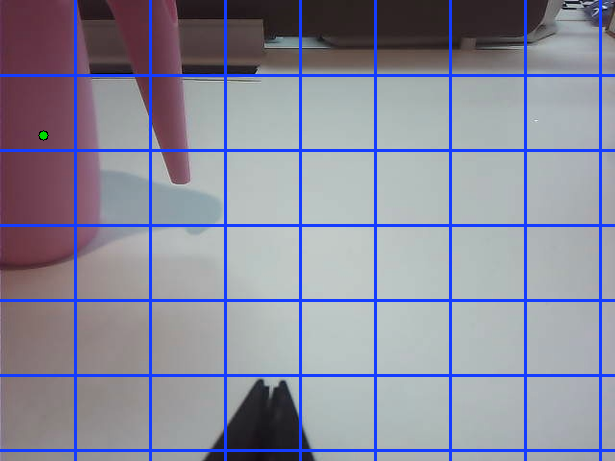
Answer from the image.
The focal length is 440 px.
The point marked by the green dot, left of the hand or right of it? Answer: Left
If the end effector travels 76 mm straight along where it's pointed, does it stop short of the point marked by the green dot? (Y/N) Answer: Y
